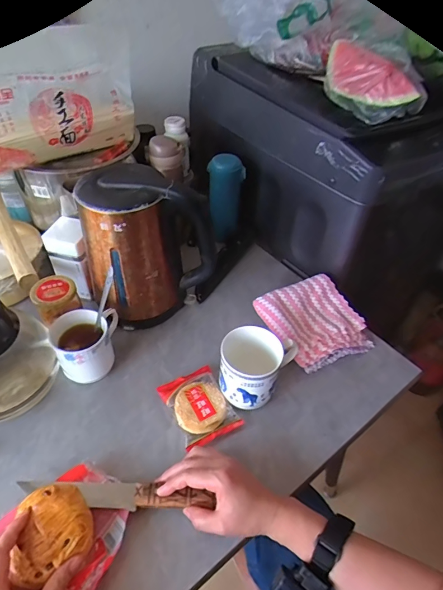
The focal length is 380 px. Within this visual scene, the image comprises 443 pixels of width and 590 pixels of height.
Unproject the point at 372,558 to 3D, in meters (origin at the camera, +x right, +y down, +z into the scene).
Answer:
(0.153, 0.268, 0.385)

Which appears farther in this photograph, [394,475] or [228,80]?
[394,475]

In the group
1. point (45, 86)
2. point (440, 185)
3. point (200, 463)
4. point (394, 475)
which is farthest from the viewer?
point (394, 475)

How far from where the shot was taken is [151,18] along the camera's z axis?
75.2cm

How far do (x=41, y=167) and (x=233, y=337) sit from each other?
1.332 feet

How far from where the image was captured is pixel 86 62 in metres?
0.52

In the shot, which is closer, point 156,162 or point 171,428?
point 171,428

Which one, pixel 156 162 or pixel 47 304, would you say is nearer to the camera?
pixel 47 304

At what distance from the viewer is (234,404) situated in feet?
1.84

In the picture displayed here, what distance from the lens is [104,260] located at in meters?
0.56

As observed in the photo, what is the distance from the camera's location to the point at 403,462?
3.655ft

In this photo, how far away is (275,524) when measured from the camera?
420 millimetres

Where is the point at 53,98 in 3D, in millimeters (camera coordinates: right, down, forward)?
(-235, -276, 532)

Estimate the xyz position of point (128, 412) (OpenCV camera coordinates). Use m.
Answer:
(-0.136, 0.171, 0.555)

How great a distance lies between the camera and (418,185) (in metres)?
0.89

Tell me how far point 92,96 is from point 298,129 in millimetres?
352

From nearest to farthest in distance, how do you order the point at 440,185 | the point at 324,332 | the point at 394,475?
the point at 324,332 < the point at 440,185 < the point at 394,475

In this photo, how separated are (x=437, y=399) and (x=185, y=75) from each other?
124.6 centimetres

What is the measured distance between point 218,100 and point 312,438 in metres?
0.64

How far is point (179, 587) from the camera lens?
16.38 inches

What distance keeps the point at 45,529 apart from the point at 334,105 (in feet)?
2.25

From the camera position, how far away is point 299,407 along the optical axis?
57.5 cm

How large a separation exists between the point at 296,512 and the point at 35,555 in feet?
0.91
